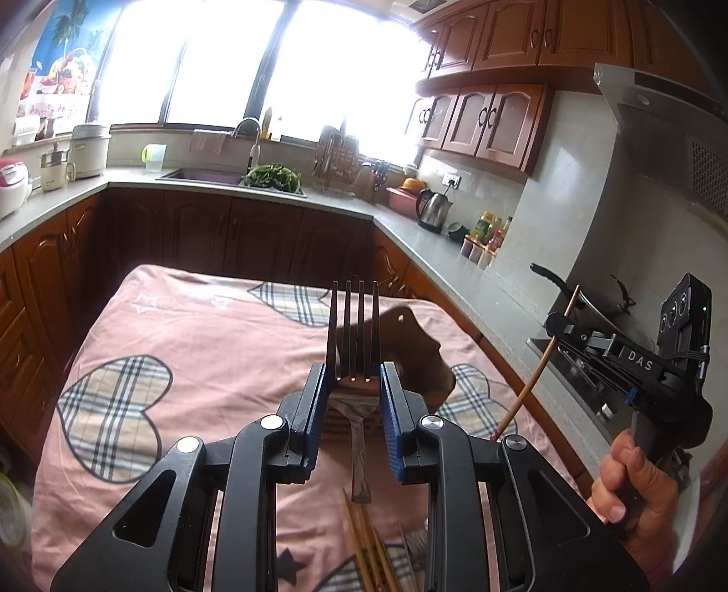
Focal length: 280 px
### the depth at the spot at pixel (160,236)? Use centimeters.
Measured from the camera, the spot at pixel (160,236) is 114.8 cm away.

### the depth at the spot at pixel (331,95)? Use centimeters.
Measured from the camera, the spot at pixel (331,95) is 163.4 cm away.

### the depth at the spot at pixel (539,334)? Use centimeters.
Measured from the camera, the spot at pixel (539,334) is 70.7 cm away.

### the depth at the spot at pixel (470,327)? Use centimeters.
Measured from the camera, the spot at pixel (470,327) is 73.9 cm away.

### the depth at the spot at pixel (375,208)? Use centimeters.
Measured from the camera, the spot at pixel (375,208) is 162.1 cm away.

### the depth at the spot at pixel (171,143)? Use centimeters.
Measured from the camera, the spot at pixel (171,143) is 133.3 cm away.

